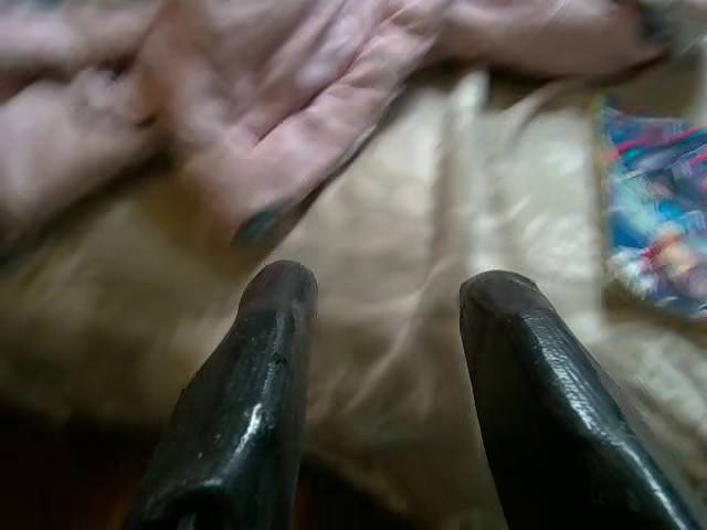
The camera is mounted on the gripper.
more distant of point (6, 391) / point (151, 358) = point (6, 391)
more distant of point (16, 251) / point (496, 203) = point (496, 203)
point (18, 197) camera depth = 10 inches
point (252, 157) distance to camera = 11 inches
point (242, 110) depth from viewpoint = 11 inches
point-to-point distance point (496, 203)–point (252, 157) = 7 inches
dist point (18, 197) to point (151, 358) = 5 inches
